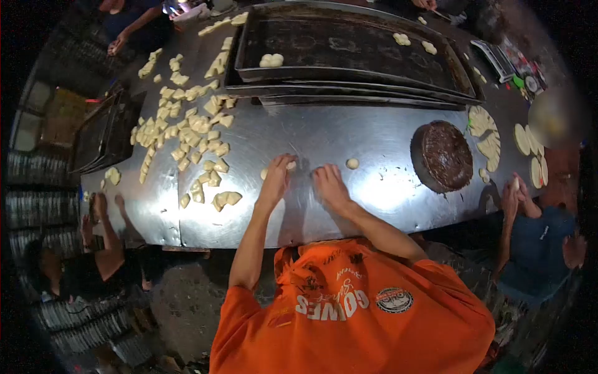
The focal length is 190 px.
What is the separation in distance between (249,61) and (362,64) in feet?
1.116

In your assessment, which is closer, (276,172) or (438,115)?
(276,172)

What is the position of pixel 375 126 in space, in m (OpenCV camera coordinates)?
(0.246, -0.213, 0.572)

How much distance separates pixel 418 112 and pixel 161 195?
1012 mm

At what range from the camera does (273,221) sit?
0.585 meters

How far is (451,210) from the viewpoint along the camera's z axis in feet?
1.743

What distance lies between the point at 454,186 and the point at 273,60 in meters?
0.688

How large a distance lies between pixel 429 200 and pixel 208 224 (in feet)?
2.440

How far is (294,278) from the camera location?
0.355 m

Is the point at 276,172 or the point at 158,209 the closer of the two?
the point at 276,172

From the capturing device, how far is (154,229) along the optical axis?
1.920 ft

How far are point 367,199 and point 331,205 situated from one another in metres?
0.128

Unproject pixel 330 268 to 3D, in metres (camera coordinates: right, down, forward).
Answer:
(0.063, 0.159, 0.373)

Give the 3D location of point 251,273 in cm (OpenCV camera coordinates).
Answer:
(-11.1, 18.7, 40.0)

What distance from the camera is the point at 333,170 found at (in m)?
0.521

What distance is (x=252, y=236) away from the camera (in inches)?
16.73

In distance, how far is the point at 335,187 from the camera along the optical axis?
0.500 meters

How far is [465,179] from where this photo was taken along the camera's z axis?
0.483 m

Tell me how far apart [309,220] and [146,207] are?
64.8 centimetres

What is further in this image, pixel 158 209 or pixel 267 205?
pixel 158 209

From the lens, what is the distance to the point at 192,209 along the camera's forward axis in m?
0.587
